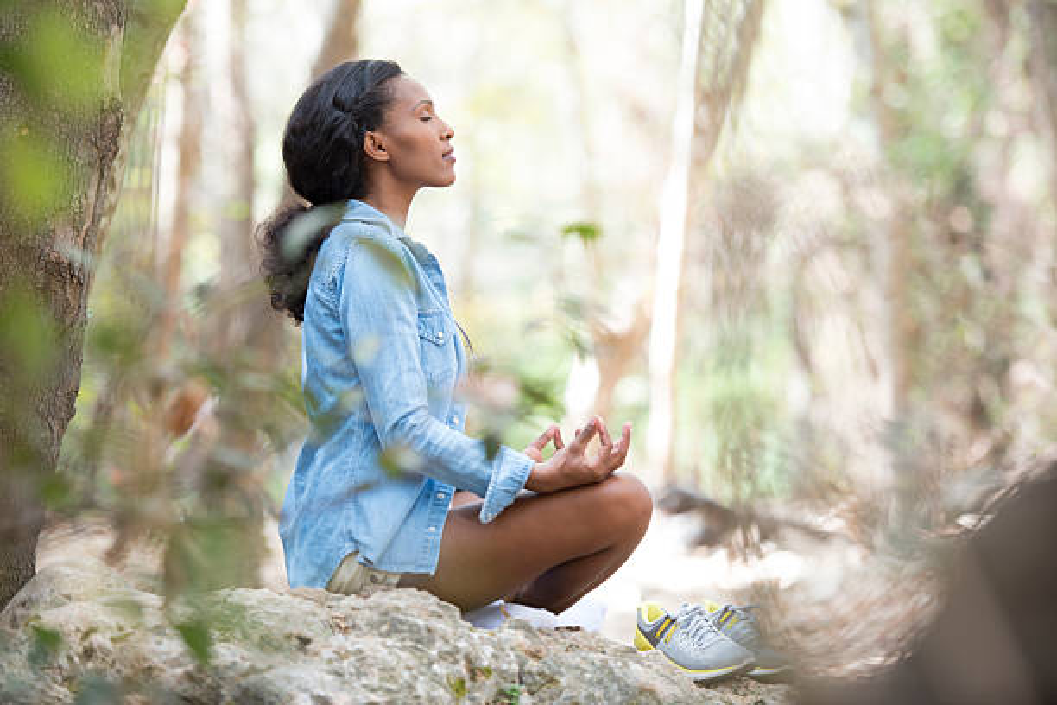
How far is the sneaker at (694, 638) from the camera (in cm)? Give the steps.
Edge pixels: (633, 645), (750, 645)
Real size across the view ≈ 16.9 cm
Size in the image = 750 - 633 = 117 px
Focal length ≈ 2740 px
Distance from the camera = focal length · real size / size in the image = 2740 · 16.9 / 117 = 395.8 cm
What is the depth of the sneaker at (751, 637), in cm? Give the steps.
Edge pixels: (727, 603), (771, 680)
Real size across the view ≈ 12.7 cm
Size in the image = √((771 - 727)² + (680 - 603)²) = 89 px
Distance from the camera = focal length · real size / size in the image = 2740 · 12.7 / 89 = 391.0 cm
